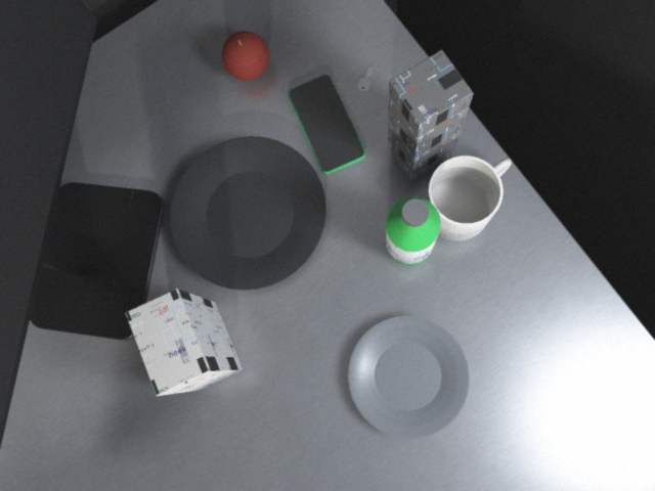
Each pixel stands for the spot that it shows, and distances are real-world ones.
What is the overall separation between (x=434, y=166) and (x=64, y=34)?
0.506 meters

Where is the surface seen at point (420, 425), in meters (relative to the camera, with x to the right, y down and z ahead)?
(0.120, 0.233, 0.773)

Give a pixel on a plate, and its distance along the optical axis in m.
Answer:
[408, 376], 0.795 m

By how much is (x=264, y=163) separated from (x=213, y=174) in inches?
3.03

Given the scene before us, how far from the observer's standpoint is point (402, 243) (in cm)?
70.7

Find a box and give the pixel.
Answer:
[427,114]

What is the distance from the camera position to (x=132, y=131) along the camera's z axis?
0.907 metres

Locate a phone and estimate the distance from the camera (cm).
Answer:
(326, 124), 87.1 cm

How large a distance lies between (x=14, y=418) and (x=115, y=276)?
0.793 ft

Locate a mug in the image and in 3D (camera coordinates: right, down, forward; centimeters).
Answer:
[466,194], at (19.5, -7.1, 83.5)

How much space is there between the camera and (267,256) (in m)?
0.843

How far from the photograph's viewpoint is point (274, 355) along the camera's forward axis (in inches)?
32.32

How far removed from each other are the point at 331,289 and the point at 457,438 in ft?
0.846

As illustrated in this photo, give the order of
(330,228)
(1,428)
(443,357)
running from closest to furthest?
(1,428)
(443,357)
(330,228)

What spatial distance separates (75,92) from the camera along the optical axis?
2.471 ft

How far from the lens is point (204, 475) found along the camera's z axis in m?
0.799

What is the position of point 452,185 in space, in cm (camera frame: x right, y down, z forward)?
(17.7, -8.5, 84.0)

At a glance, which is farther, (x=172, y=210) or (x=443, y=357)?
(x=172, y=210)

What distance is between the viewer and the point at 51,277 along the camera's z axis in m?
0.863

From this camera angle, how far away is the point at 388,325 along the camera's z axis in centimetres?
79.9

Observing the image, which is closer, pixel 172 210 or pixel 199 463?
pixel 199 463
